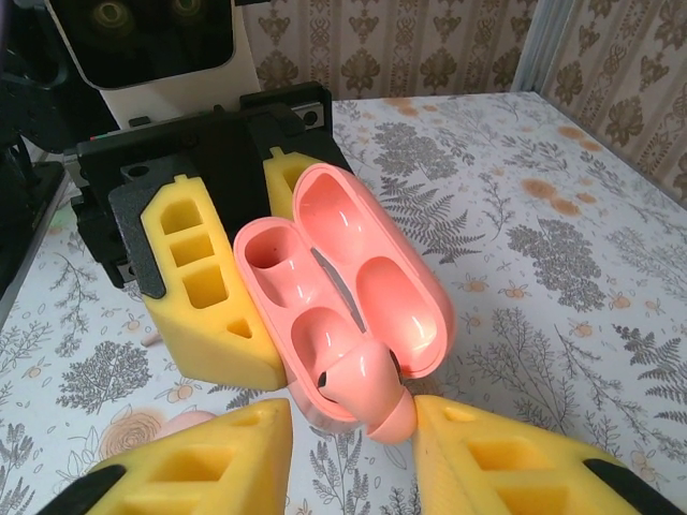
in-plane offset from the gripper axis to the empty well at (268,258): left 0.023 m, then up 0.021 m
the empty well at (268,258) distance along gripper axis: 0.040 m
